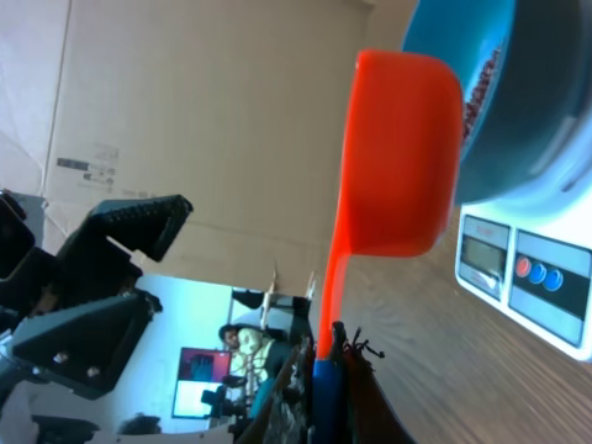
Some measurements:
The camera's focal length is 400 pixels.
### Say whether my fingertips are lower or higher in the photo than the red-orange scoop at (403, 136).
In the photo, the fingertips appear lower than the red-orange scoop at (403, 136).

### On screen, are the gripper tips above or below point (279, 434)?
In the photo, the gripper tips are above point (279, 434).

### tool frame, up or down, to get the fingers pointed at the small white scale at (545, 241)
To aim directly at the small white scale at (545, 241), the end effector must shift, in its own frame, down.

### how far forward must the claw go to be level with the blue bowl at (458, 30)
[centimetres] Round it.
I'd say 26 cm.

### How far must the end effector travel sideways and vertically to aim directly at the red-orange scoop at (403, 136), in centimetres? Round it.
Jog 2 cm right and 5 cm up.

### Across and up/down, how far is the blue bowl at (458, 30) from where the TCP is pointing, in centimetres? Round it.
9 cm right and 8 cm up in the gripper's own frame.

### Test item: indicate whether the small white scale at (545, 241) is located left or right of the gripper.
The small white scale at (545, 241)? right.

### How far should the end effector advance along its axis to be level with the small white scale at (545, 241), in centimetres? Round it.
15 cm forward.

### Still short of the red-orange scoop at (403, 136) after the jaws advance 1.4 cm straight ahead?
yes

